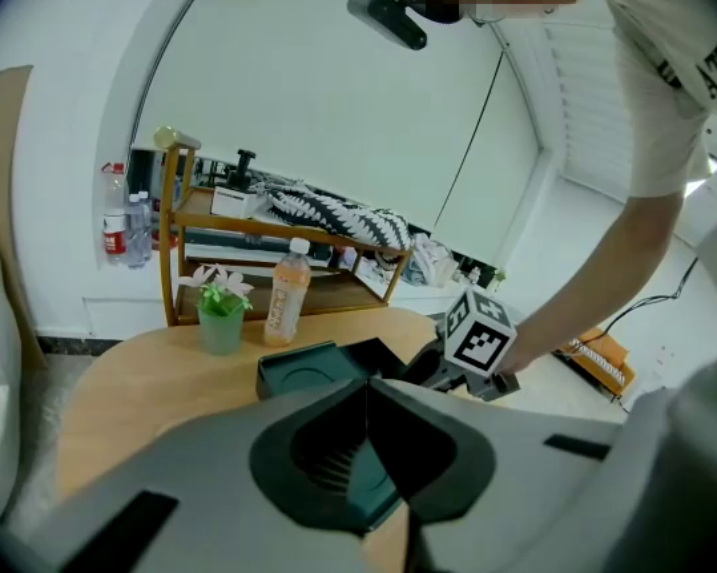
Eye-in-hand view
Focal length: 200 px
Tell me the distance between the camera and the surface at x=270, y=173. 73.1 centimetres
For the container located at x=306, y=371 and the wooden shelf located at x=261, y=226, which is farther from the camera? The wooden shelf
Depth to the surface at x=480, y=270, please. 246.2 centimetres
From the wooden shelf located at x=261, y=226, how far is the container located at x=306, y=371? 27.7 centimetres
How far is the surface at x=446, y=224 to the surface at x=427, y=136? 73.6 centimetres
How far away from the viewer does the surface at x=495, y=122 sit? 121.3 centimetres
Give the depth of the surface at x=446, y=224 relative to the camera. 154.1 centimetres
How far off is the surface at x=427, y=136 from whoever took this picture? 100.4 centimetres
